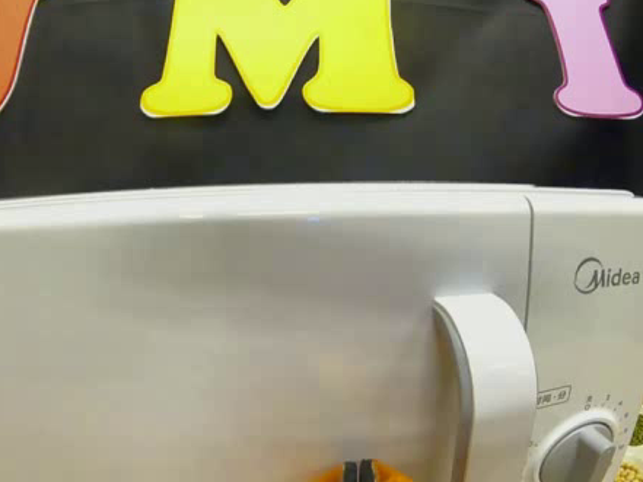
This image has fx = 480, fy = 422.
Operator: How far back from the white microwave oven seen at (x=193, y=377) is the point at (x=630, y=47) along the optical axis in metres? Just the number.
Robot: 0.454
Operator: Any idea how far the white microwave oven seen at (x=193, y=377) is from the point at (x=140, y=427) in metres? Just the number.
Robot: 0.027
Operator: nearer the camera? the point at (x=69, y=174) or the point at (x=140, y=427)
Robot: point at (x=140, y=427)
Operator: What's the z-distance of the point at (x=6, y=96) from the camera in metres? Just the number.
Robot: 0.464
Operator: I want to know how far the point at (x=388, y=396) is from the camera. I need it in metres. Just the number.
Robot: 0.133
